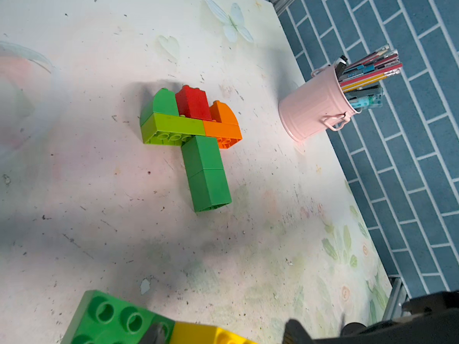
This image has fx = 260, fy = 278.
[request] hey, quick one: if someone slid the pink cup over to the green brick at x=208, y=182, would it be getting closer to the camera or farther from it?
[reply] closer
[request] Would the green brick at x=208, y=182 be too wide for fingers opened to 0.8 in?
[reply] yes
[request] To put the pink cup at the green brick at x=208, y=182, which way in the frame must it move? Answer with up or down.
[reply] down
